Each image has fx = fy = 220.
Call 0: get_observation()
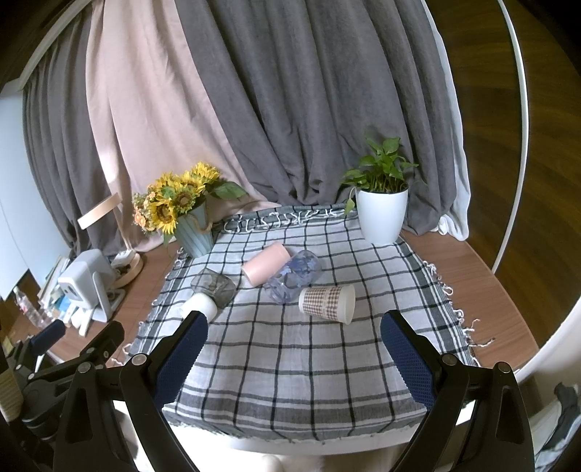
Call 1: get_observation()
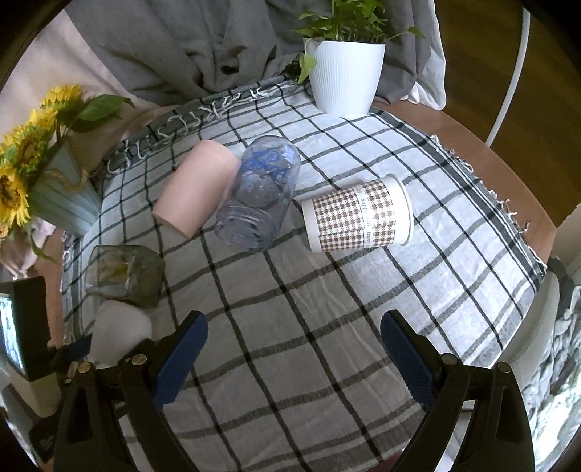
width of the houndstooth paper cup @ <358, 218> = 0.059 m
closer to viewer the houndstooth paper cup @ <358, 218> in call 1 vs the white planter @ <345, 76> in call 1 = the houndstooth paper cup
